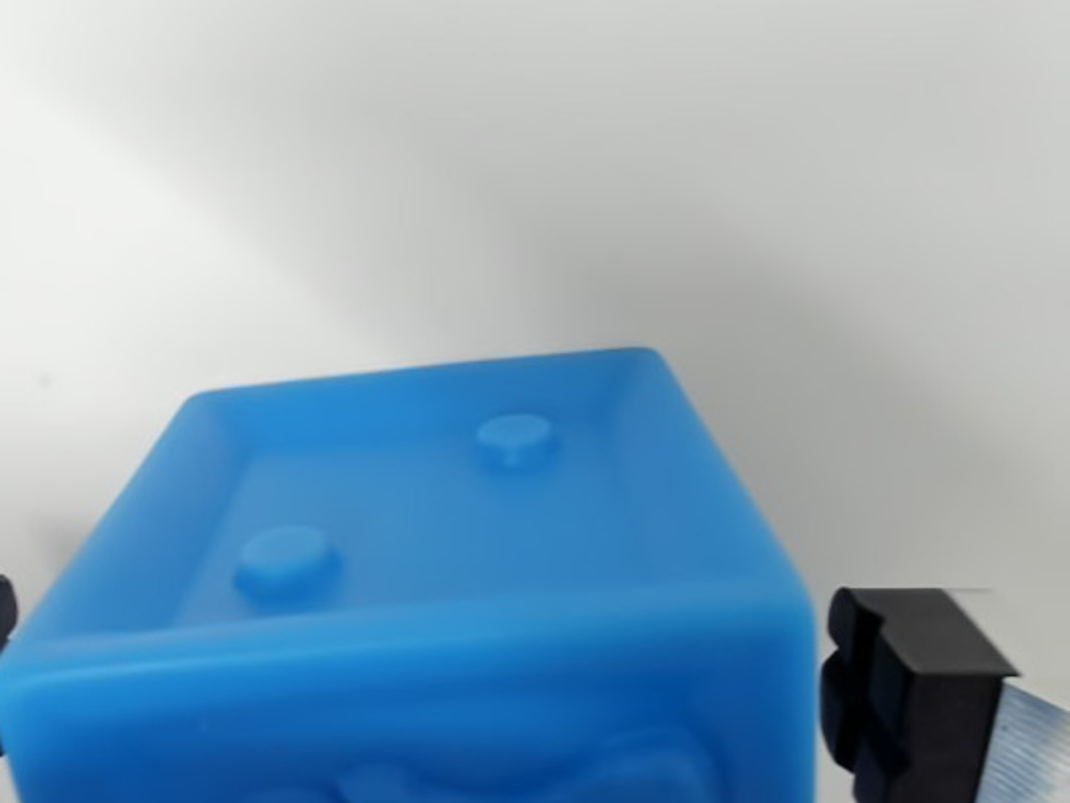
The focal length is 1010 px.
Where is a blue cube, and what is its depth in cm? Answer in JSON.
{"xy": [474, 591], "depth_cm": 7.2}
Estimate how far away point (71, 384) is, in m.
0.116
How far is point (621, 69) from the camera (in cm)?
10.6
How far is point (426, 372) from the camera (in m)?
0.113
